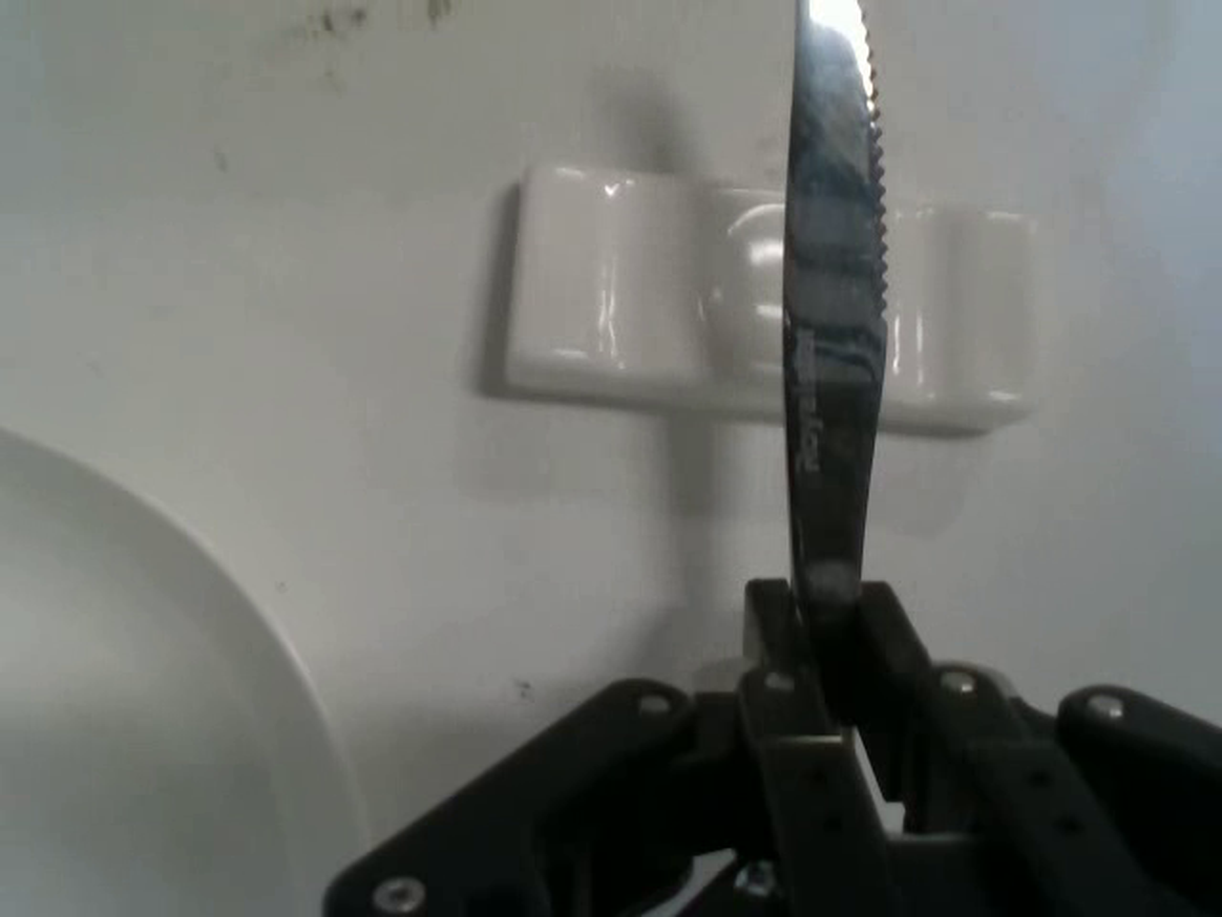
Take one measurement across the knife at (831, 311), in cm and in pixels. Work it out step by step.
Real size ≈ 1.4 cm
Opposite edges: (783, 311), (883, 311)
Size in the image = 883 - 783 = 100 px
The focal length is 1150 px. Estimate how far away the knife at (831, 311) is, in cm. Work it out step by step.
Distance from the camera = focal length × real size / size in the image = 1150 × 1.4 / 100 = 16.1 cm
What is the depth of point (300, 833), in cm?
21.2
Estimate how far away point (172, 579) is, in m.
0.21
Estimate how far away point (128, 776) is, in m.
0.22
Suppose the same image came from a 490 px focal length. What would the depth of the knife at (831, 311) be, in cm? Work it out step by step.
Distance from the camera = focal length × real size / size in the image = 490 × 1.4 / 100 = 6.9 cm
